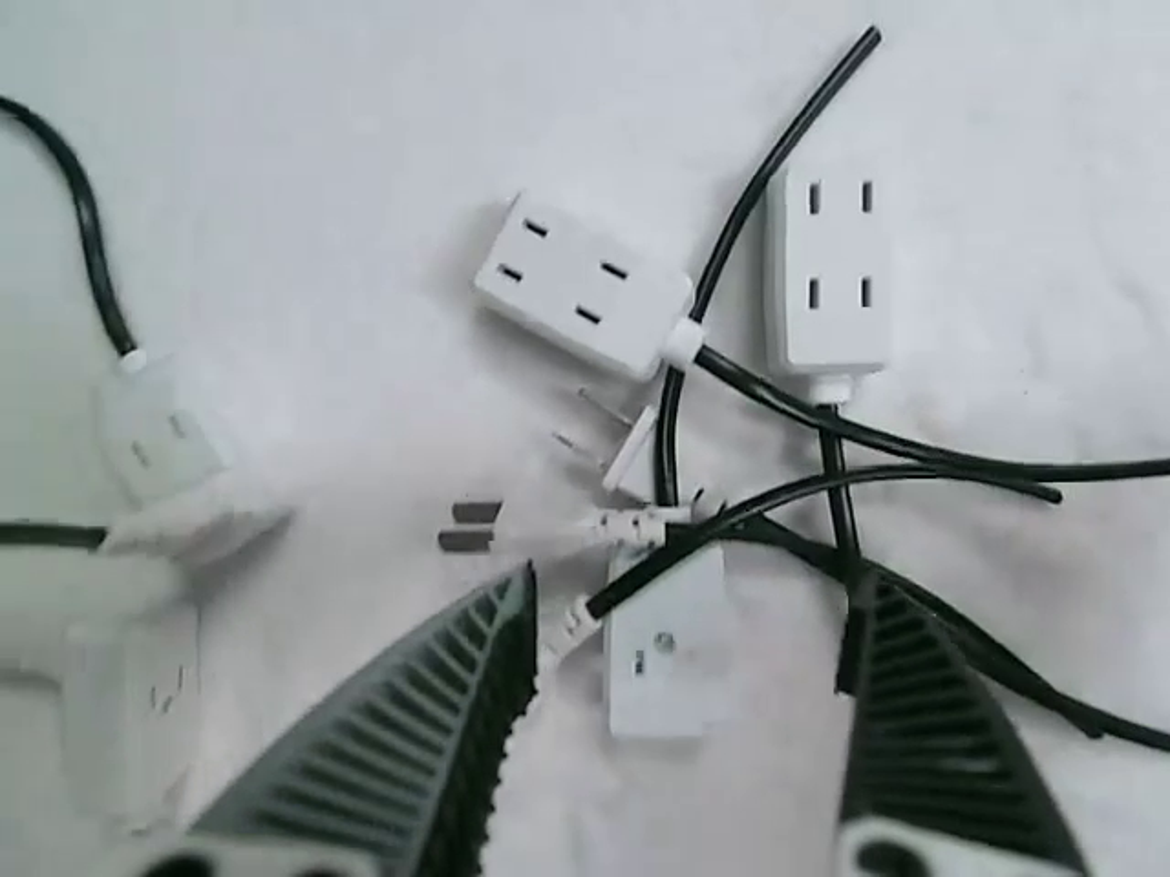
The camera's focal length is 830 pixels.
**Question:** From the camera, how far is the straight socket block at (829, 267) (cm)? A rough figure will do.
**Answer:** It's roughly 19 centimetres from the lens.

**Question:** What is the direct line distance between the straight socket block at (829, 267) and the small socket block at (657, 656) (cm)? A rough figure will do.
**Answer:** roughly 10 centimetres

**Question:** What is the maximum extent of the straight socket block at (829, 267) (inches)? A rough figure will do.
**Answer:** close to 2 inches

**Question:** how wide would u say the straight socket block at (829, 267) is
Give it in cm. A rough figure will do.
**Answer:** Best guess: 3 centimetres.

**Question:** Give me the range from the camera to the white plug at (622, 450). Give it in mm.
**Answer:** Around 195 millimetres.

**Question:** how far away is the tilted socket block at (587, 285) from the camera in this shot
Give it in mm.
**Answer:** I'd say 185 millimetres.

